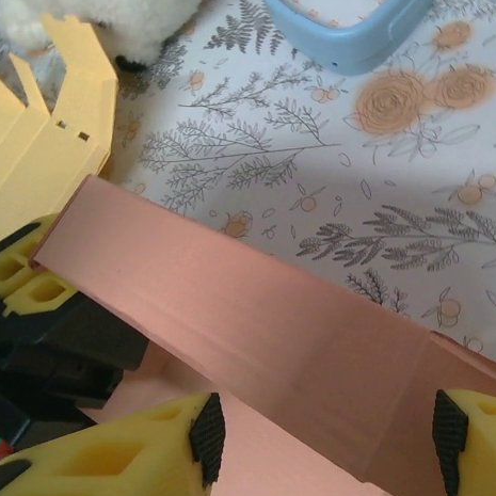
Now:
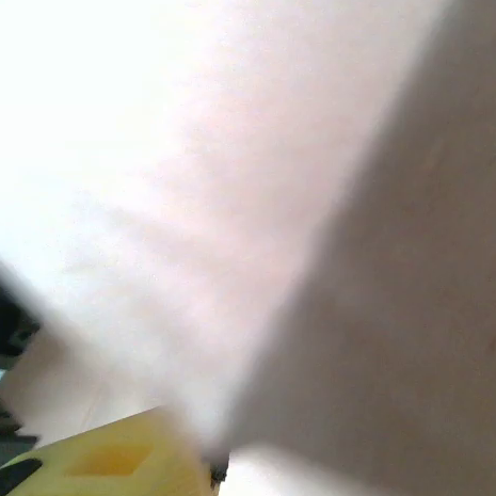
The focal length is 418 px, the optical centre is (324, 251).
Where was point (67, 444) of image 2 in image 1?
on the gripper
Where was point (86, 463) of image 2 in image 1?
on the gripper
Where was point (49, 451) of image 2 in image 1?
on the gripper
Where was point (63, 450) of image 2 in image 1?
on the gripper
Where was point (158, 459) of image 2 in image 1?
on the gripper
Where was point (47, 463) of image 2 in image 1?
on the gripper
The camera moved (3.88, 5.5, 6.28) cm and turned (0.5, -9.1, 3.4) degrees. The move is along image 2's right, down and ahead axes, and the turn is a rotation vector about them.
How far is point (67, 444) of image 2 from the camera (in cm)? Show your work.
Match in image 1: it moves with the camera, so can't triangulate
Depth by eye: about 6.7 cm
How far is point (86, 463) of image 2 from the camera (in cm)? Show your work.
Match in image 1: it moves with the camera, so can't triangulate
Depth by eye: about 6.3 cm
